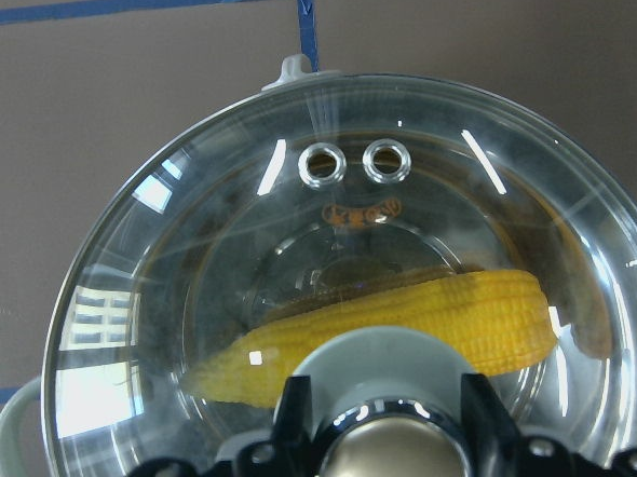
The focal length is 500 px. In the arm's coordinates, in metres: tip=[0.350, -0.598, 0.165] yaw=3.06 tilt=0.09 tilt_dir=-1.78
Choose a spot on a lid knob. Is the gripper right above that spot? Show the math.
Lid knob: pixel (382, 453)
Where the gripper would land: (385, 402)
Gap right in the image: about -0.004 m
Gap up in the image: about 0.000 m
Image right, in the arm's axes = (cos(yaw), sin(yaw)) = (cos(3.06), sin(3.06)) = (-0.997, 0.082)
Image up, in the arm's axes = (-sin(yaw), cos(yaw)) = (-0.082, -0.997)
Move = gap right * image right + gap up * image up = -0.004 * (-0.997, 0.082) + 0.000 * (-0.082, -0.997) = (0.004, 0.000) m
Target = tip + move = (0.350, -0.598) + (0.004, 0.000) = (0.354, -0.598) m
Length of the move = sqrt(0.004^2 + 0.000^2) = 0.004 m
Lined up (within 0.02 m)? 0.004 < 0.02, so yes
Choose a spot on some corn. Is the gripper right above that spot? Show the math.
Corn: pixel (431, 314)
Where the gripper would land: (385, 402)
Gap right in the image: about 0.027 m
Gap up in the image: about 0.014 m
Image right, in the arm's axes = (cos(yaw), sin(yaw)) = (cos(3.06), sin(3.06)) = (-0.997, 0.082)
Image up, in the arm's axes = (-sin(yaw), cos(yaw)) = (-0.082, -0.997)
Move = gap right * image right + gap up * image up = 0.027 * (-0.997, 0.082) + 0.014 * (-0.082, -0.997) = (-0.028, -0.012) m
Target = tip + move = (0.350, -0.598) + (-0.028, -0.012) = (0.322, -0.610) m
Length of the move = sqrt((-0.028)^2 + (-0.012)^2) = 0.030 m
Lined up (within 0.02 m)? 0.030 >= 0.02, so no
